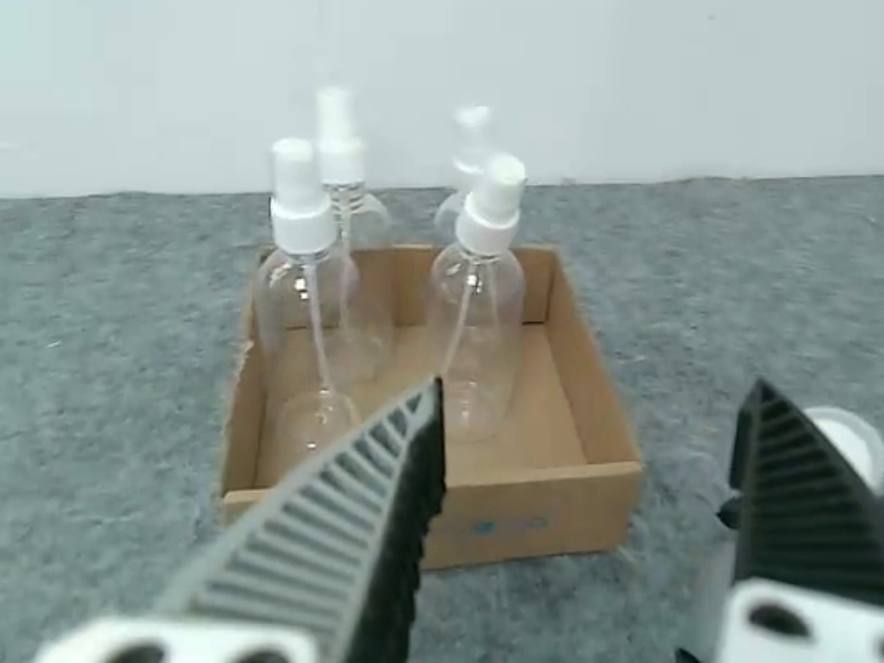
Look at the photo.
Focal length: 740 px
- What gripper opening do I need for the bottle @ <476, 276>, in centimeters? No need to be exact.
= 4
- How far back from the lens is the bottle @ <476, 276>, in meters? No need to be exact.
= 0.31
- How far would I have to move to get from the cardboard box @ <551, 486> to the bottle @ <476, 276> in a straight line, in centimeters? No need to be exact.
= 9
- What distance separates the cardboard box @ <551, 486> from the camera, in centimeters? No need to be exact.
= 28
